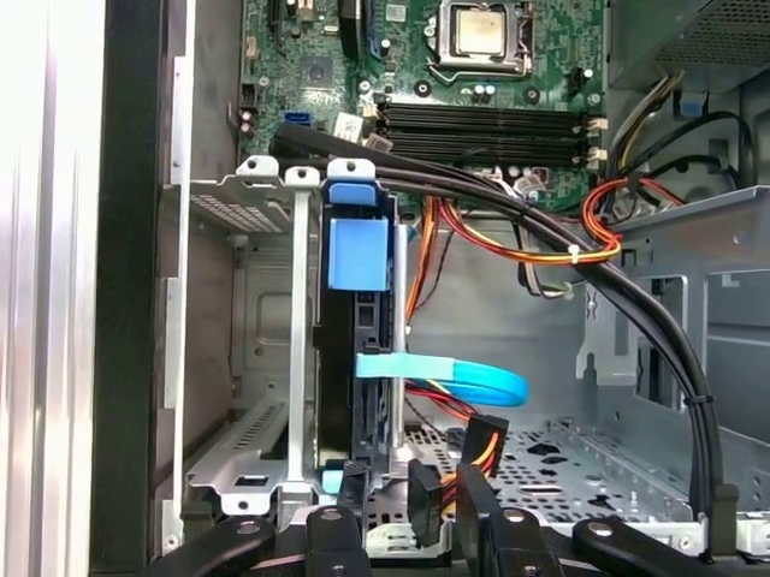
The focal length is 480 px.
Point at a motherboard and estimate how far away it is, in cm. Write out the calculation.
Location: (461, 83)
Endpoints: (241, 105), (602, 105)
Span in pixels = 602 − 241 = 361 px
True span ≈ 24.2 cm
Depth = focal length × true span / span in pixels = 480 × 24.2 / 361 = 32.2 cm
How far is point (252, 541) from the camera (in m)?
0.096
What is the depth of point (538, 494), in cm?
22.1
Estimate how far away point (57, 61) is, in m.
0.152
